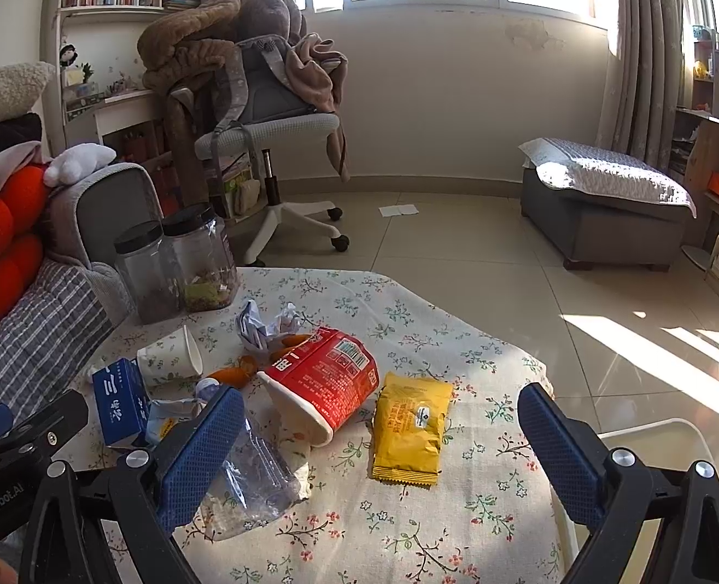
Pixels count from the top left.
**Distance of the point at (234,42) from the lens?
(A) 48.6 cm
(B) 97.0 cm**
B

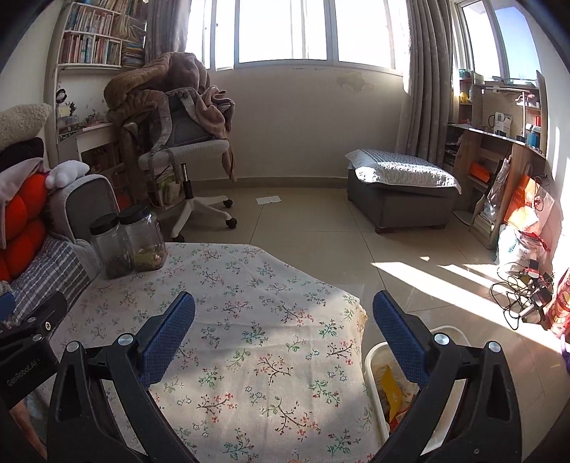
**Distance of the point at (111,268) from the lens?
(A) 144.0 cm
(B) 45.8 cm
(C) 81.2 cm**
B

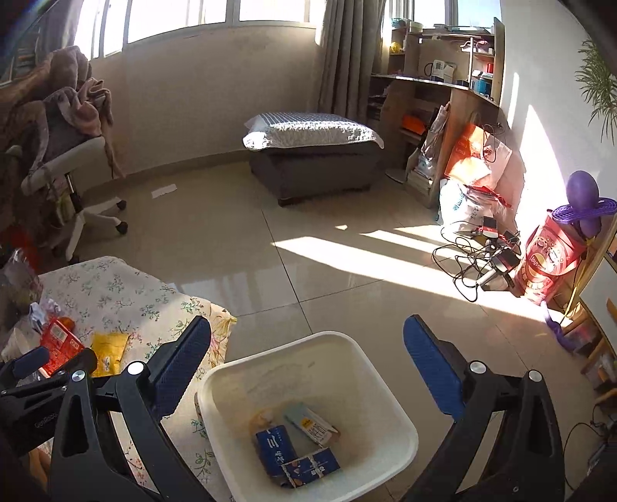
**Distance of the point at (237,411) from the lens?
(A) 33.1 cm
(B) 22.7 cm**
A

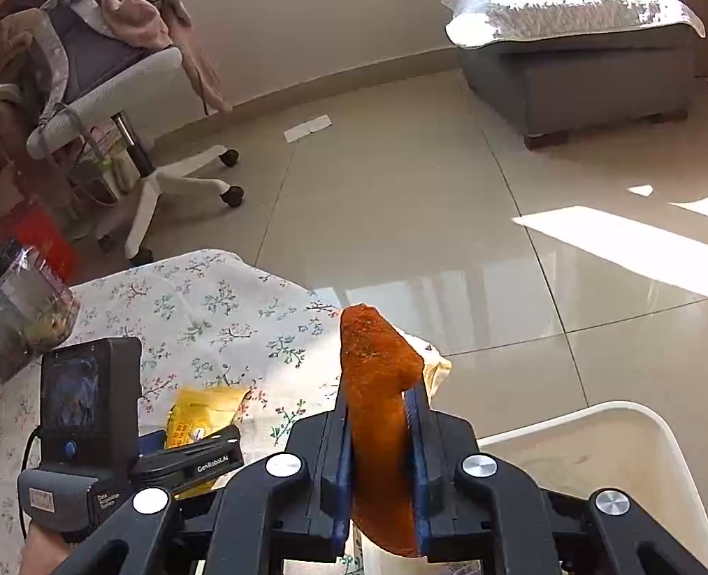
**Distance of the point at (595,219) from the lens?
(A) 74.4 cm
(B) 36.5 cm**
A

